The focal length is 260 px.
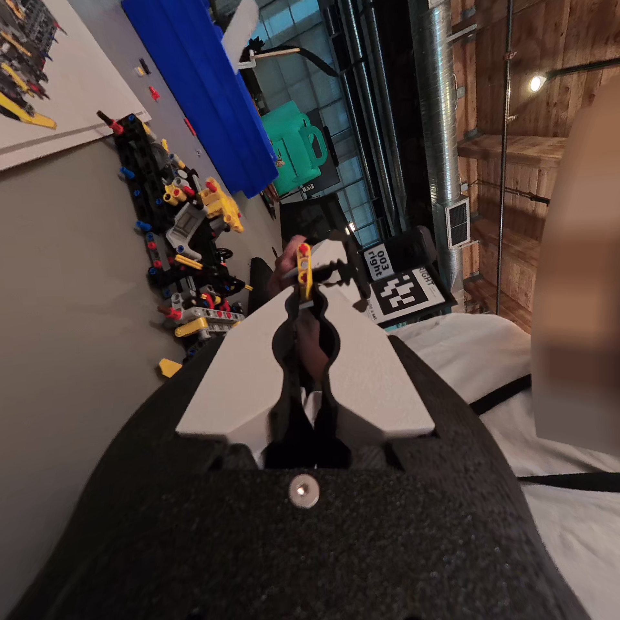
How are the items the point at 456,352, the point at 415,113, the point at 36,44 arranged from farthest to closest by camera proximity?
the point at 415,113, the point at 456,352, the point at 36,44

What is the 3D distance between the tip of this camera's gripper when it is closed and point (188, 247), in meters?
0.141

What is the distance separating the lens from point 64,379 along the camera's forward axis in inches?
4.60

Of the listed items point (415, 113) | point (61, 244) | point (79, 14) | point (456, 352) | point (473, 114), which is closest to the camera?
point (61, 244)

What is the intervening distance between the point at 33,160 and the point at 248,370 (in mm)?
178

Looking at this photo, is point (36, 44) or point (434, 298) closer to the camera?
point (36, 44)

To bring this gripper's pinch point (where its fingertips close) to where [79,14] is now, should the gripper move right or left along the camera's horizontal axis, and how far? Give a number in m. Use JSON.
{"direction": "left", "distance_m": 0.214}

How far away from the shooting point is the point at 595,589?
8.35 inches

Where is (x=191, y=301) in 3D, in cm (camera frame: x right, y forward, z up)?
(-8.5, 18.8, 0.6)

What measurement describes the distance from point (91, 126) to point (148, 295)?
0.136 m

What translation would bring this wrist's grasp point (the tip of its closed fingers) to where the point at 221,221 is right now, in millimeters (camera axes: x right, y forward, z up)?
(-79, 79, 64)

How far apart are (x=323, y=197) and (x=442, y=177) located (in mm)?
2851

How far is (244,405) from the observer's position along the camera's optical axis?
0.070 meters

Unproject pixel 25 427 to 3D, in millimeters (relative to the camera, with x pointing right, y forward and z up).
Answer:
(-108, 99, -44)

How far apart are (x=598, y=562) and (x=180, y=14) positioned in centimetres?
75.7

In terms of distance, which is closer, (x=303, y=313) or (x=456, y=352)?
(x=303, y=313)

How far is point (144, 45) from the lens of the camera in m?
0.371

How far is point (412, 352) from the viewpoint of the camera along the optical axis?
88 mm

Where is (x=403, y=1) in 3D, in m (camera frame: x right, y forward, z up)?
(1.360, 3.797, 4.504)

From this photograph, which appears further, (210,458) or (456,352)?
(456,352)

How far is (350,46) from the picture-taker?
4981mm

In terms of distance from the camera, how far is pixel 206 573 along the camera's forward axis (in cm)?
4.0

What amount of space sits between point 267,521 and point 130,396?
0.442 feet

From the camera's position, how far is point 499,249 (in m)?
3.306

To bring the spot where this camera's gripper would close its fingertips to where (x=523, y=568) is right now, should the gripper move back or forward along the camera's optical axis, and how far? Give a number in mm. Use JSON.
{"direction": "back", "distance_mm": 112}

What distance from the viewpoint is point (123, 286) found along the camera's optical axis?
0.168m

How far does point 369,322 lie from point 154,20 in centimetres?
53.0
